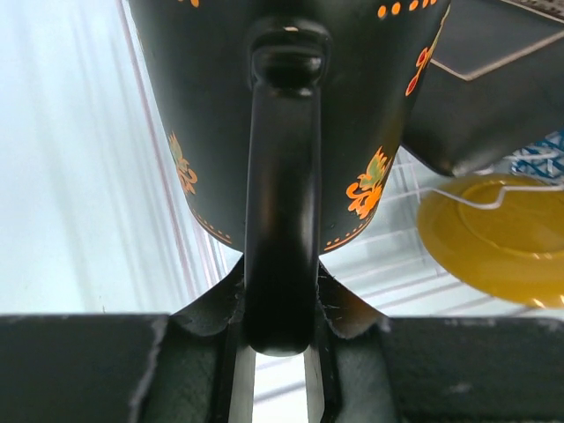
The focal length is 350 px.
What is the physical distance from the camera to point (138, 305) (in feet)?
0.994

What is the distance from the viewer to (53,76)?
30.0 cm

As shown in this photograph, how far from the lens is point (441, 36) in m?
0.261

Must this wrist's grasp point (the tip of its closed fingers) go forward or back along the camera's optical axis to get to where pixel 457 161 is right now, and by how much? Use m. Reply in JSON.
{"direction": "forward", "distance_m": 0.058}

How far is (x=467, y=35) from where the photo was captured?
25.6 cm

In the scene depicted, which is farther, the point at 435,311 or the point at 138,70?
the point at 435,311

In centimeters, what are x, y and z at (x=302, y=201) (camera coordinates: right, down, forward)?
(0.4, -0.3, 7.4)

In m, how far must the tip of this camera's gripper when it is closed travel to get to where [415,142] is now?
0.129

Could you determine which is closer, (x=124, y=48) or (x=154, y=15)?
(x=154, y=15)

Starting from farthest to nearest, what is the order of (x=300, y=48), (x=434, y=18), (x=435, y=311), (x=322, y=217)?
(x=435, y=311) → (x=322, y=217) → (x=434, y=18) → (x=300, y=48)

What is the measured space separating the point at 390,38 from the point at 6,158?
0.336 metres

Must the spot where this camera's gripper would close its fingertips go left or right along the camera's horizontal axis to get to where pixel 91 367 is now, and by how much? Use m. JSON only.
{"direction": "left", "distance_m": 0.016}

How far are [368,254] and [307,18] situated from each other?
283 millimetres

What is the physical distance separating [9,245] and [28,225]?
0.89 inches

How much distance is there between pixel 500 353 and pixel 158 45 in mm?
105

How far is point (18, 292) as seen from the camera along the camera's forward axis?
11.39 inches

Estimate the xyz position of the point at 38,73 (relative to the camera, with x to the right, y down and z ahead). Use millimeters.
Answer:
(-216, -123, 299)

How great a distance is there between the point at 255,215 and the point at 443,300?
1.078 ft

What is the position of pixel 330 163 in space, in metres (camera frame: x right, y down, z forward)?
(0.015, -0.017, 0.113)

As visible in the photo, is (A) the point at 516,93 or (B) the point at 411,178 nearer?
(A) the point at 516,93

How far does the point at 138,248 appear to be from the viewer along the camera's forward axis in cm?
30.5

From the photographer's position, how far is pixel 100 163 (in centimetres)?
30.3

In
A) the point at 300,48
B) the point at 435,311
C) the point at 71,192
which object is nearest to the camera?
the point at 300,48

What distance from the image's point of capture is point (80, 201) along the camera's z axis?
300 mm

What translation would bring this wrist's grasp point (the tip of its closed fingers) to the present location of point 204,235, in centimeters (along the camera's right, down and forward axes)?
(-7.1, 0.2, 16.4)

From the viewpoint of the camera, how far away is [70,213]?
11.73 inches

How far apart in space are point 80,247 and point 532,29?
39.7 centimetres
